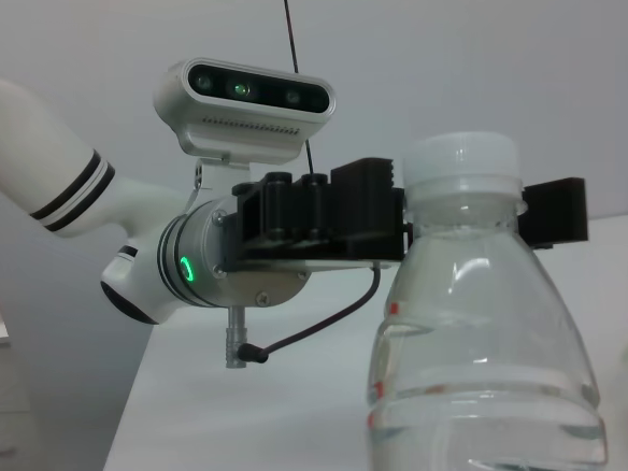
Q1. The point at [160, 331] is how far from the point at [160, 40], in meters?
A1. 0.317 meters

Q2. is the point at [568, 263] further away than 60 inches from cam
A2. no

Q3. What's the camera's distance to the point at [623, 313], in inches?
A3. 22.7 inches

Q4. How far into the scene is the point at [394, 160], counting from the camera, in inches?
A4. 30.8 inches

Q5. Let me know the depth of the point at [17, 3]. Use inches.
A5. 27.3 inches

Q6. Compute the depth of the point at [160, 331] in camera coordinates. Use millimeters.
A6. 672 millimeters

